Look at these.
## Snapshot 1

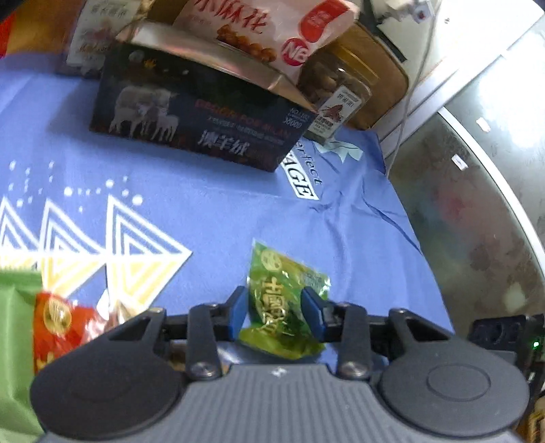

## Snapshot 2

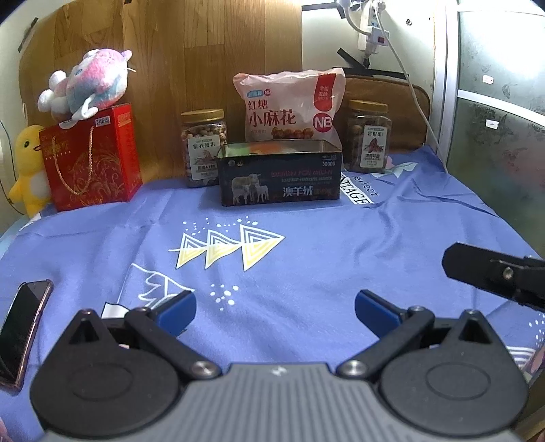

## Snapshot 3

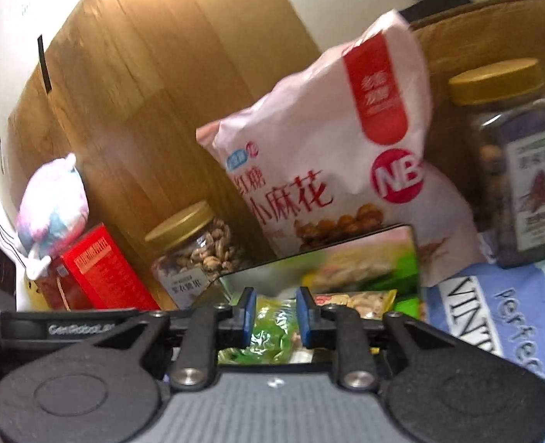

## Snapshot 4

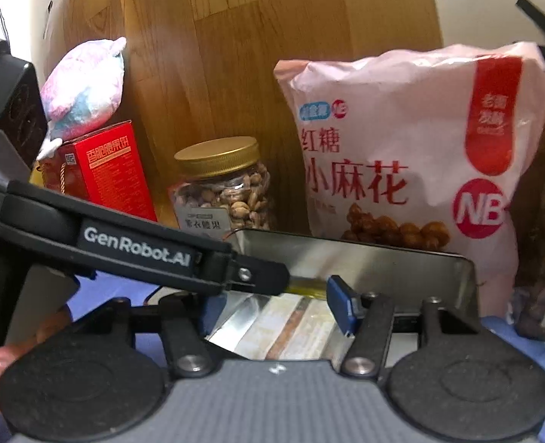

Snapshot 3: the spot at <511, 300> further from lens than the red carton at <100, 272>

No

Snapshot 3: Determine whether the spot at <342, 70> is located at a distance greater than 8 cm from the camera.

Yes

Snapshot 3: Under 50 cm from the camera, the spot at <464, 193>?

Yes

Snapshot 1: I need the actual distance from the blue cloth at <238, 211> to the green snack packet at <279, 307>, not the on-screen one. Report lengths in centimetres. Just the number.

9

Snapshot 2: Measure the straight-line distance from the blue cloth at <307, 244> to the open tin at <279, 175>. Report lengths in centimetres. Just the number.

14

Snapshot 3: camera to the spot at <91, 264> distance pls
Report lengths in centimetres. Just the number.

35

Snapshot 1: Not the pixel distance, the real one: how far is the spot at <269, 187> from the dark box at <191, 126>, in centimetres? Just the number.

10

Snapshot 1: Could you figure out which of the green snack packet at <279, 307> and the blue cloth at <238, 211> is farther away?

blue cloth

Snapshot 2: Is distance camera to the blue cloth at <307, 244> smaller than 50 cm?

Yes

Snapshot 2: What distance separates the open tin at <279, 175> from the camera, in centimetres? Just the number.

38

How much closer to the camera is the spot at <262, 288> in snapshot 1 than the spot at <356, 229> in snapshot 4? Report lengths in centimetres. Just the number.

7

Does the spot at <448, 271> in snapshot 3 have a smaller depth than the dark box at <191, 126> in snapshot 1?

No

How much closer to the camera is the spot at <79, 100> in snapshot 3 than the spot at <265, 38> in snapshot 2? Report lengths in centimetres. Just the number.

9

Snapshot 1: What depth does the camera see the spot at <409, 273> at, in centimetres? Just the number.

34

